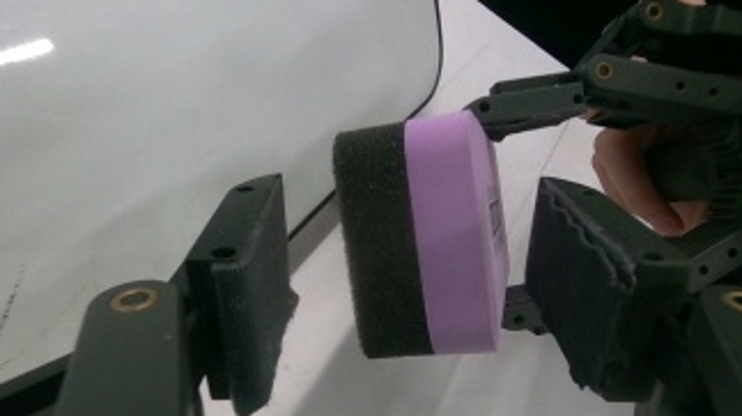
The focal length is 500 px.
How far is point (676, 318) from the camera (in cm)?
8.0
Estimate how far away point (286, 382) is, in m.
0.20
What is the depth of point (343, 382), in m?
0.21
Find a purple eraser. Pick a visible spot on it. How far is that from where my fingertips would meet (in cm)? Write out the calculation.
Where the fingertips would meet: at (401, 240), depth ≈ 10.8 cm
Purple eraser: at (451, 162), depth ≈ 11.4 cm
Ahead = object depth - fingertip depth = 11.4 - 10.8 = 0.6 cm
Right of the fingertips ≈ 1.2 cm
Down from the fingertips ≈ -1.8 cm
Straight-line distance = √(ahead² + right² + down²) = √(0.6² + 1.2² + (-1.8)²) = 2.2 cm
